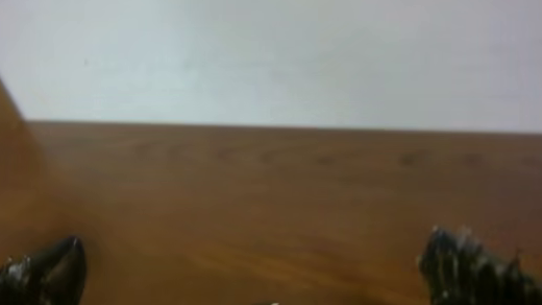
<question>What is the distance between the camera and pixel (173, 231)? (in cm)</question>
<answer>Depth: 50.1 centimeters.</answer>
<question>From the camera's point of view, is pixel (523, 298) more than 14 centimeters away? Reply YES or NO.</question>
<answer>NO</answer>
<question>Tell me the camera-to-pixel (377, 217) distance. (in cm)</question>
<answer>About 46.5 centimeters from the camera.</answer>
